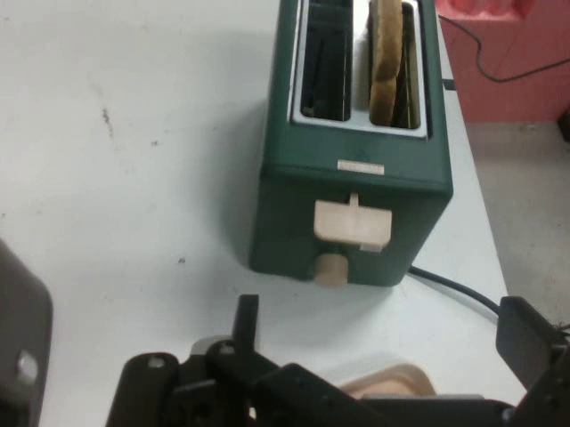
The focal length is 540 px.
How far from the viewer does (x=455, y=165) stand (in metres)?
0.557

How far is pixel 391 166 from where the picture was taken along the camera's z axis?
1.146 feet

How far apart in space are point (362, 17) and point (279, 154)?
0.525 feet

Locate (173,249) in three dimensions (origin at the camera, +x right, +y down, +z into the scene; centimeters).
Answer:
(-10.1, 3.3, 48.4)

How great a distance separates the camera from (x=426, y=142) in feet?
1.190

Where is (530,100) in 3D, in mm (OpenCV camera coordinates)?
(574, -263, 1275)

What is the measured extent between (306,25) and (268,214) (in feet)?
0.494

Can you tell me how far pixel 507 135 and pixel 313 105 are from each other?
94.8 cm

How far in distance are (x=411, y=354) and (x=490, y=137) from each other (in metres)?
0.965

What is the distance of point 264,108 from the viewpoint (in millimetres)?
584

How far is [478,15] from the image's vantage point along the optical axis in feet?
3.517

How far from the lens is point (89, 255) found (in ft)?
1.554

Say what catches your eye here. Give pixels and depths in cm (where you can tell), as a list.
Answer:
- bread (386, 58): 35.3 cm
- toaster (356, 151): 35.4 cm
- black power cord (450, 285)

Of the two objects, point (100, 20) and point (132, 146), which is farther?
point (100, 20)

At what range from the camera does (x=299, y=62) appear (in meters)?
0.391

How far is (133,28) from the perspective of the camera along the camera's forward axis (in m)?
0.630

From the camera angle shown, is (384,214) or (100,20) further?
(100,20)

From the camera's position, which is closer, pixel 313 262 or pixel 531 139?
pixel 313 262
